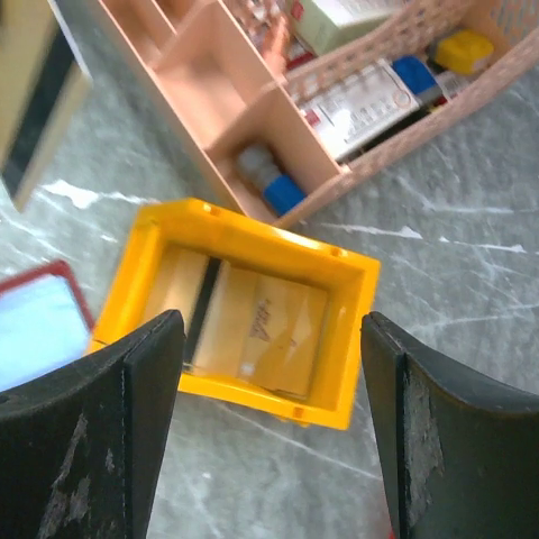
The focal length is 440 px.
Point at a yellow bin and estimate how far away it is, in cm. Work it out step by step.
Pixel: (259, 395)
Edges: (214, 398), (273, 227)
Span in the image = sqrt((273 - 214)^2 + (398 - 227)^2) = 181 px
Actual span: about 11.7 cm
Depth = focal length * actual span / span in the image = 440 * 11.7 / 181 = 28.4 cm
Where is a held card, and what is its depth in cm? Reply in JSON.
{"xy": [28, 101], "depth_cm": 12.5}
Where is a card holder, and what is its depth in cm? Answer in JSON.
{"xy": [0, 330], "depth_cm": 31.1}
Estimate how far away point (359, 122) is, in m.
0.38
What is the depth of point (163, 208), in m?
0.31
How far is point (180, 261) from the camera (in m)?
0.35
